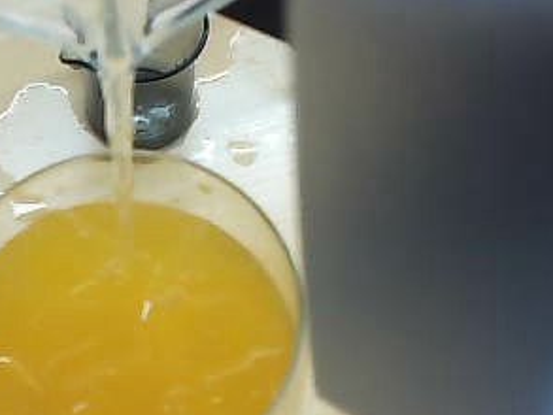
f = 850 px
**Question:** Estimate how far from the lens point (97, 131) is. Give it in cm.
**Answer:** Roughly 38.7 cm

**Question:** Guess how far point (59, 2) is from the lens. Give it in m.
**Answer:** Roughly 0.131 m

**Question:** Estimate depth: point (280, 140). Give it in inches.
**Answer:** Roughly 16.1 in

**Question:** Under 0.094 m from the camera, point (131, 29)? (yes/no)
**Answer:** No

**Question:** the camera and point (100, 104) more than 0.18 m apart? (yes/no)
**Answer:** Yes

